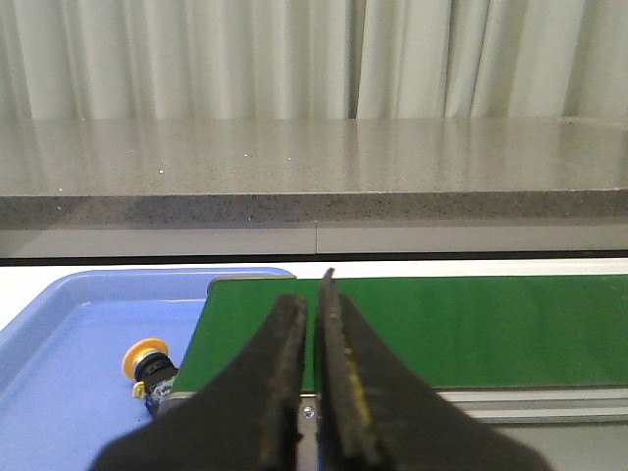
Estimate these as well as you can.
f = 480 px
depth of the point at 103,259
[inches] 24.7
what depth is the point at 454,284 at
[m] 0.429
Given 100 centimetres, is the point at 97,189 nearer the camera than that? yes
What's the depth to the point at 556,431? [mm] 314
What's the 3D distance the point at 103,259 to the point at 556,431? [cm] 53.8
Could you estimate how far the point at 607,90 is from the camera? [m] 1.185
